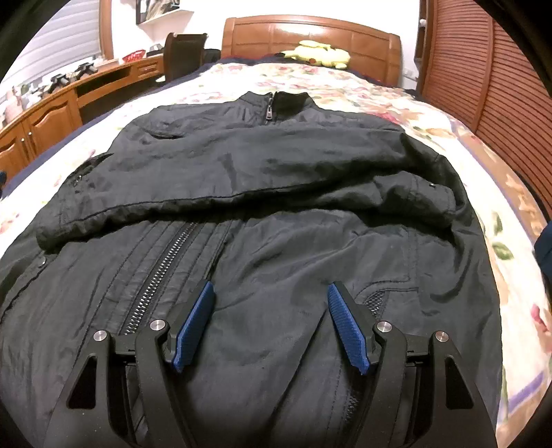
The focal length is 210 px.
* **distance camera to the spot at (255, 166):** 16.3 cm
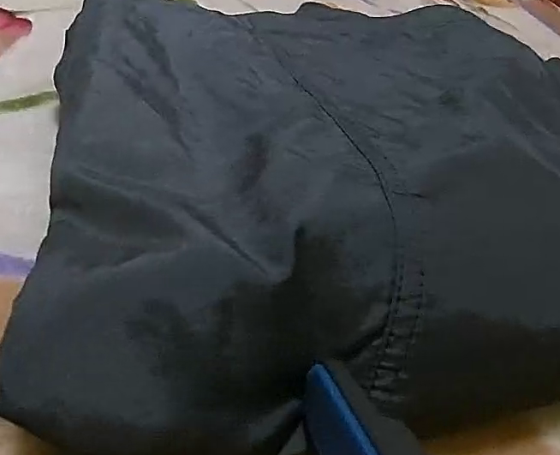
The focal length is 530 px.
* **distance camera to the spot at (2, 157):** 19.4 cm
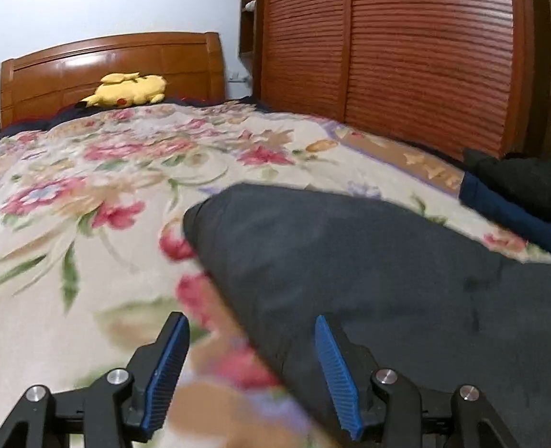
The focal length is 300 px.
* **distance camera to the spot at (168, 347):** 8.6 cm
